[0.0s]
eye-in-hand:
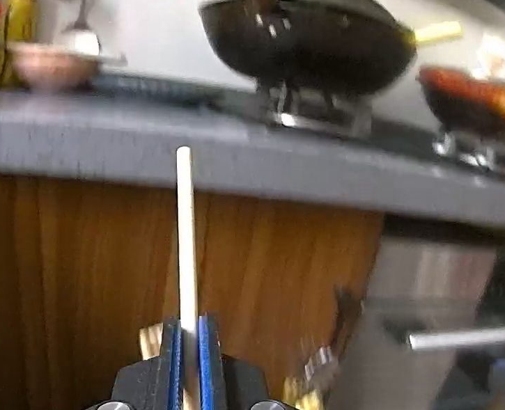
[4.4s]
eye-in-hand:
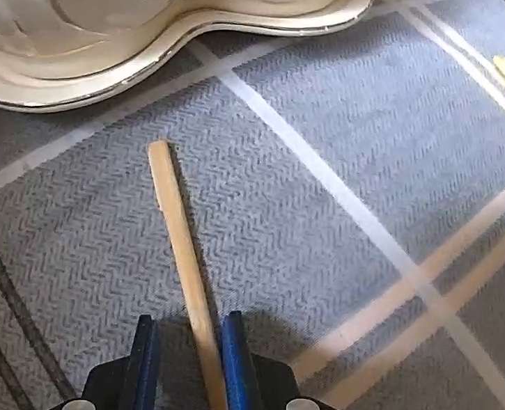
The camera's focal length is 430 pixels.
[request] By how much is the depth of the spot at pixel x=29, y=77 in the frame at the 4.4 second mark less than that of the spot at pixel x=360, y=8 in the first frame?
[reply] 0.381 m
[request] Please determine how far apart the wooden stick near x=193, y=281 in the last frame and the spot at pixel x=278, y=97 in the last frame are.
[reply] 0.082 m
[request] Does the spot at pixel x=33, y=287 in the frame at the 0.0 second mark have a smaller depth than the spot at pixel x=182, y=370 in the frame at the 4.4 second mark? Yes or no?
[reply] No
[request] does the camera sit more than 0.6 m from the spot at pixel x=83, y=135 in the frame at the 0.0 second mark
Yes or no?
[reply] No
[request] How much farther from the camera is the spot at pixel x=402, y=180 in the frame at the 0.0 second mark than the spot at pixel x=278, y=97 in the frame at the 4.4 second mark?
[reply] 0.222 m
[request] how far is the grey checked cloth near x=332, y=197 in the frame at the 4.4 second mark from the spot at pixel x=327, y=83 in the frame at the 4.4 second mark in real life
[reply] 0.054 m
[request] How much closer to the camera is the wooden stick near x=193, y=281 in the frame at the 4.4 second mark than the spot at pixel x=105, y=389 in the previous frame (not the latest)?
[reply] 0.278 m
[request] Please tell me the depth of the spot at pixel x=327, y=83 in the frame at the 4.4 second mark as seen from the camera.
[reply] 0.176 m
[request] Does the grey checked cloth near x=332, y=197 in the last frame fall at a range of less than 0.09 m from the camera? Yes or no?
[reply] No
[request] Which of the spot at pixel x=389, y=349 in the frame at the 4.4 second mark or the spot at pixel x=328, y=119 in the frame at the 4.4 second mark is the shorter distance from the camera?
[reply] The spot at pixel x=389, y=349 in the frame at the 4.4 second mark
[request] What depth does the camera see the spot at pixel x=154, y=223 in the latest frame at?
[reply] 0.139 m
